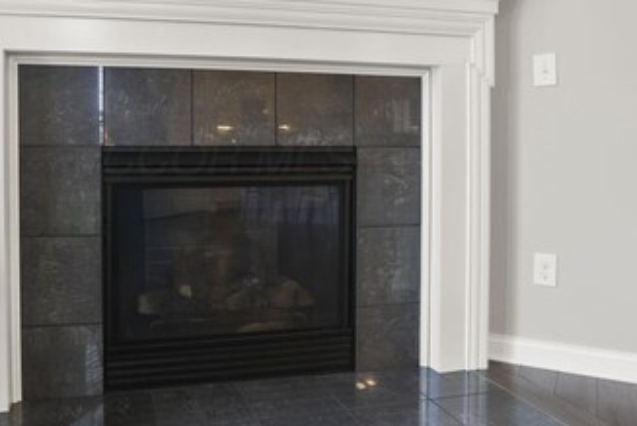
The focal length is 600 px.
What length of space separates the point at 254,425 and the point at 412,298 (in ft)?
2.65

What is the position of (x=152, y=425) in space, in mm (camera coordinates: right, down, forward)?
(-490, 614, 1746)

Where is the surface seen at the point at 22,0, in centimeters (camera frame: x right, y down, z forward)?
(-88, -63, 161)

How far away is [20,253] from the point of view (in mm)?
1790

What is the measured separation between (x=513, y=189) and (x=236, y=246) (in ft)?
3.45

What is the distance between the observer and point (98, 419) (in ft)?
5.76

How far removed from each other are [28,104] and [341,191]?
1121 millimetres

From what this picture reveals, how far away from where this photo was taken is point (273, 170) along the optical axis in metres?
2.09

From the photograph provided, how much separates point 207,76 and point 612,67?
1400mm

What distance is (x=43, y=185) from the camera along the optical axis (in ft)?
5.90

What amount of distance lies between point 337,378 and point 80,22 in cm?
148

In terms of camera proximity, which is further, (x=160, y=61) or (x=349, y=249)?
(x=349, y=249)

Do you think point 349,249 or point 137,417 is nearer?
point 137,417

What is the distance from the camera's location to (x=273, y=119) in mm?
2054

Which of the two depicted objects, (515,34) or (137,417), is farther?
(515,34)

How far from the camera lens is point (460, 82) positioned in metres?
2.19

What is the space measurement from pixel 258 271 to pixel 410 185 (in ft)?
2.10

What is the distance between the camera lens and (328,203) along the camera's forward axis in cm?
221

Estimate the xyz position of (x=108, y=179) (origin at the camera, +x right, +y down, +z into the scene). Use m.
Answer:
(-0.69, -0.11, 1.88)

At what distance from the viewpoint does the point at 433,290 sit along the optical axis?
7.46 ft

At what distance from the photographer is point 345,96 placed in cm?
214
